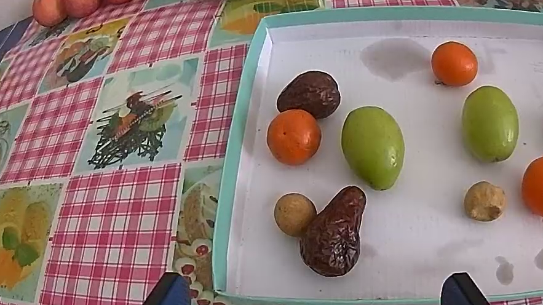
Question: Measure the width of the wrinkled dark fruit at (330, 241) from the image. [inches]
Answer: 1.2 in

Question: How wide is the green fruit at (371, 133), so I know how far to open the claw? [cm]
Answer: 3.8 cm

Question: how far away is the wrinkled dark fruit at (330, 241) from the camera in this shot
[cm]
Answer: 19.9 cm

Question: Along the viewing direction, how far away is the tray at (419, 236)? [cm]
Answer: 22.0 cm

